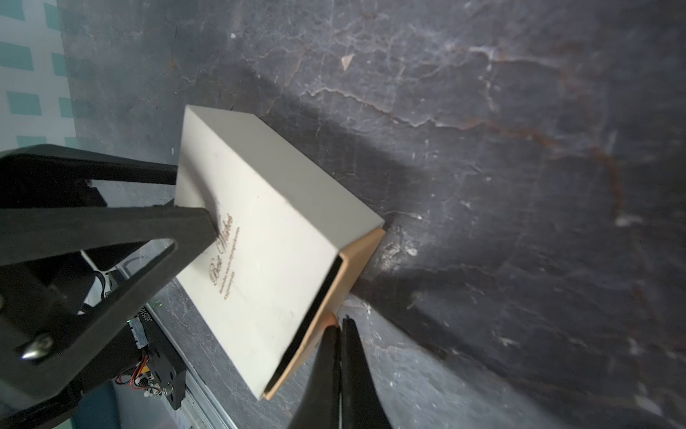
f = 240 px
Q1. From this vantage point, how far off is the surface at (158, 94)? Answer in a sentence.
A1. The estimated depth of the surface at (158, 94) from the camera is 19.1 cm.

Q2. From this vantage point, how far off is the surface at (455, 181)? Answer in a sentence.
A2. The estimated depth of the surface at (455, 181) from the camera is 8.3 cm.

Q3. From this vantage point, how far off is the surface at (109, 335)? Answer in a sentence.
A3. The estimated depth of the surface at (109, 335) from the camera is 9.5 cm.

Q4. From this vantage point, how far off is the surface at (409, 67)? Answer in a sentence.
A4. The estimated depth of the surface at (409, 67) from the camera is 8.5 cm.

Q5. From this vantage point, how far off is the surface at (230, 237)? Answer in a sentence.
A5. The estimated depth of the surface at (230, 237) from the camera is 10.3 cm.

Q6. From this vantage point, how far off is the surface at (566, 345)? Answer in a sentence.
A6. The estimated depth of the surface at (566, 345) from the camera is 7.3 cm.

